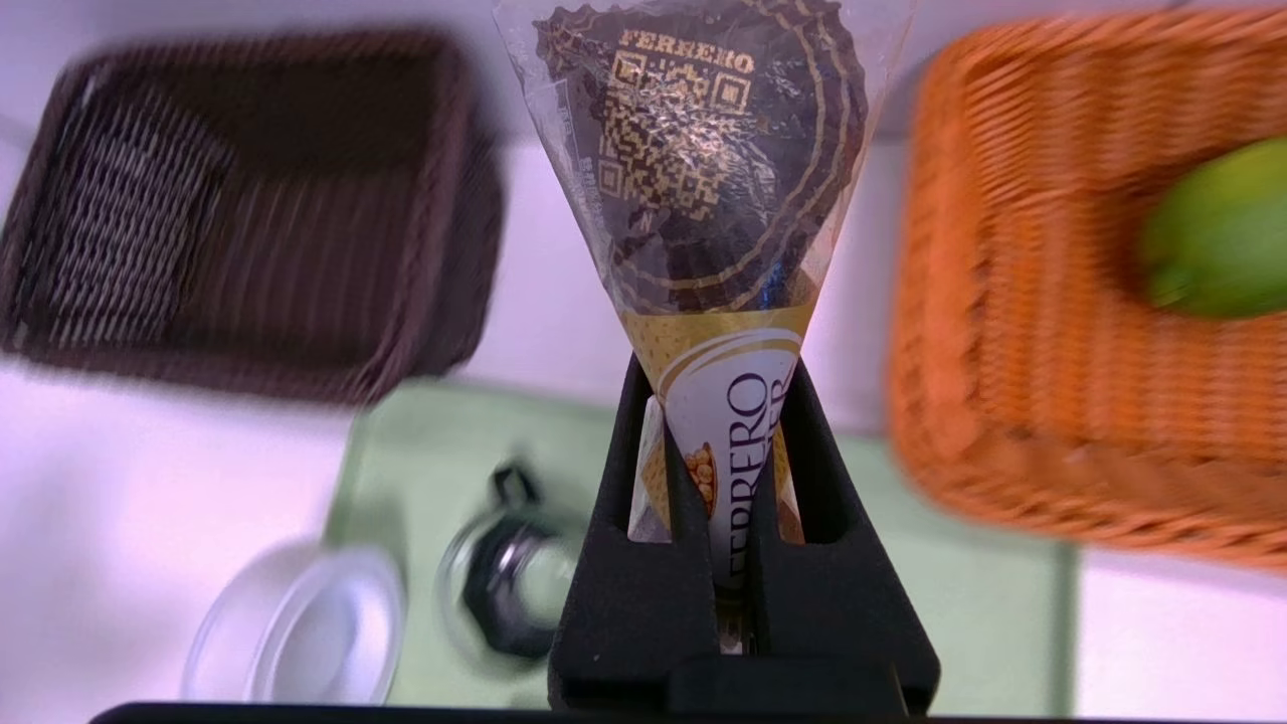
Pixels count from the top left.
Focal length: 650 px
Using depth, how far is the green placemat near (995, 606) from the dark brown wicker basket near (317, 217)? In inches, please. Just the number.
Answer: 18.4
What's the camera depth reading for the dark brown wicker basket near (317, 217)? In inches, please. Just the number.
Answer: 17.8
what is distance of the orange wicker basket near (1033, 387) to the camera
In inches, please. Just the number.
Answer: 11.6
